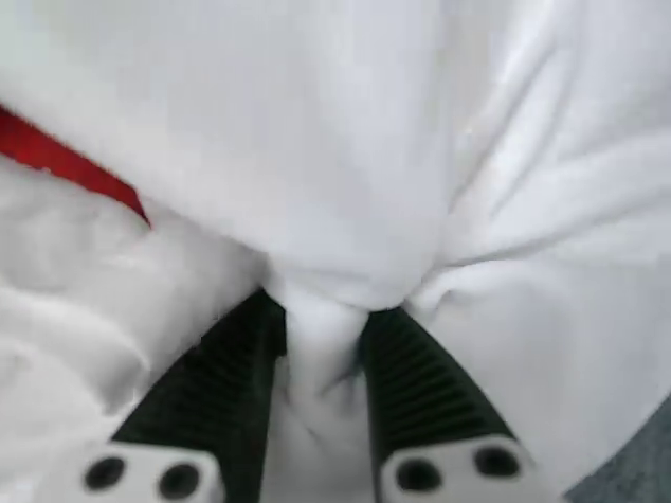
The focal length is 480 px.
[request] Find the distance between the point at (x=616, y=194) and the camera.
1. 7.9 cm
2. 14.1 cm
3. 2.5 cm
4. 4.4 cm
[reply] 2
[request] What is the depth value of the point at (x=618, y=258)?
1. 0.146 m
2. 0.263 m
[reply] 1
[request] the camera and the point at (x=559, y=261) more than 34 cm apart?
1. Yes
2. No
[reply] 2
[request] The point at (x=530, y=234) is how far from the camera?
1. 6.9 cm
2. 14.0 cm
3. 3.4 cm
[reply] 2
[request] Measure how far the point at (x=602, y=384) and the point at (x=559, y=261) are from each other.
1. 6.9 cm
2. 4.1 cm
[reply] 2
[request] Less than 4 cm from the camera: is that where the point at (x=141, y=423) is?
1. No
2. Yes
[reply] 1
